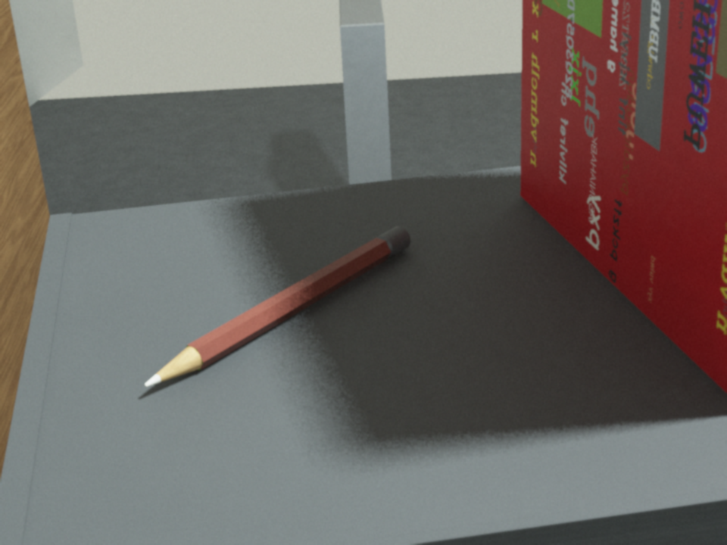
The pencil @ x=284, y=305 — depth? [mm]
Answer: around 390 millimeters
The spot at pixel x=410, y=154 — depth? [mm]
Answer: around 4320 millimeters
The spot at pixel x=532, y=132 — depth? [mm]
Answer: around 448 millimeters
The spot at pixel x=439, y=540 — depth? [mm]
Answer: around 294 millimeters
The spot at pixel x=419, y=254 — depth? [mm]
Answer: around 432 millimeters
